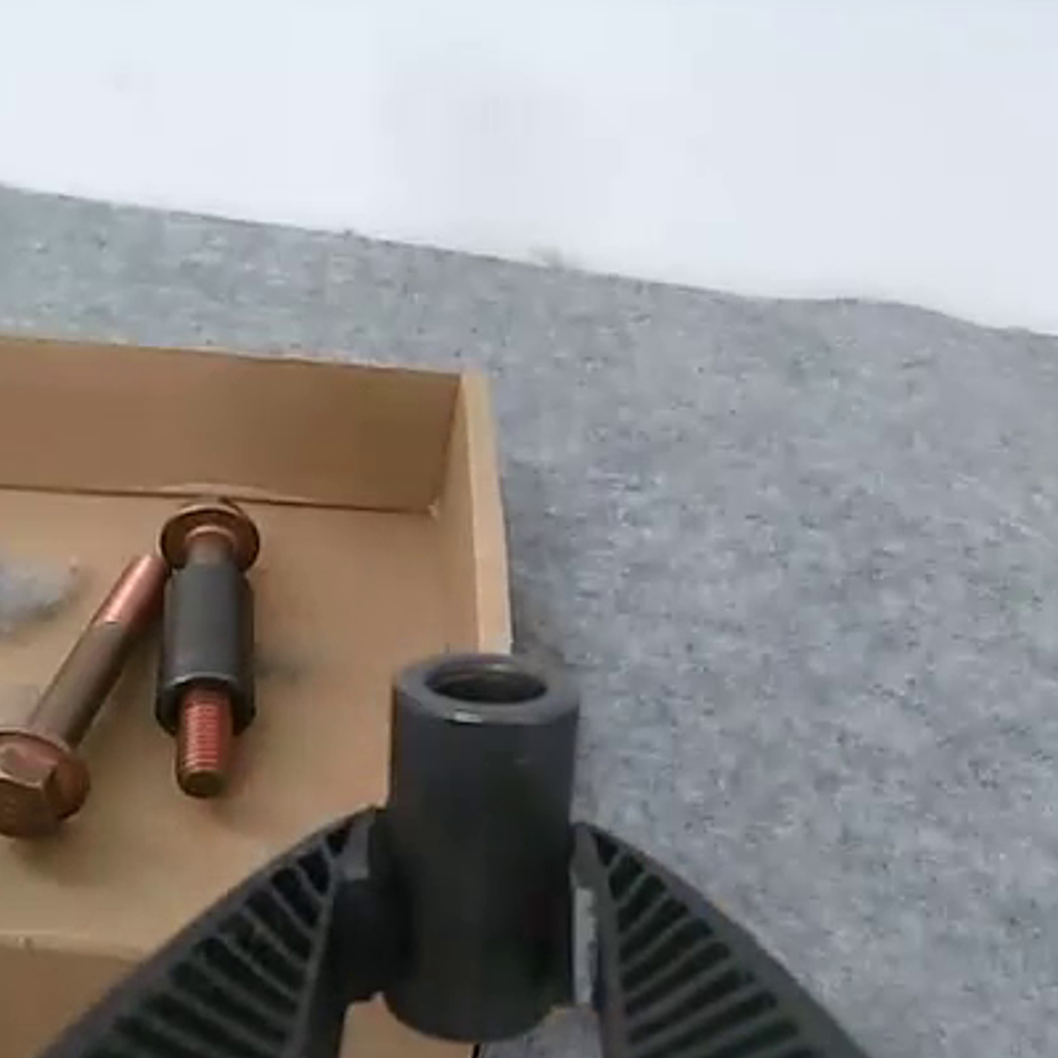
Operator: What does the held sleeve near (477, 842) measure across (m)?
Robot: approximately 0.018 m
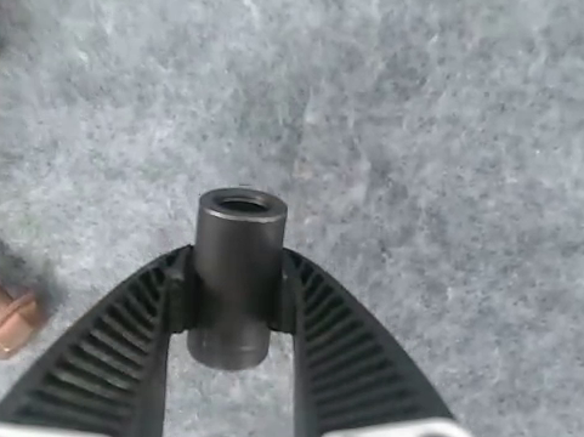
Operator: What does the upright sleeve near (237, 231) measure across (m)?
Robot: approximately 0.019 m
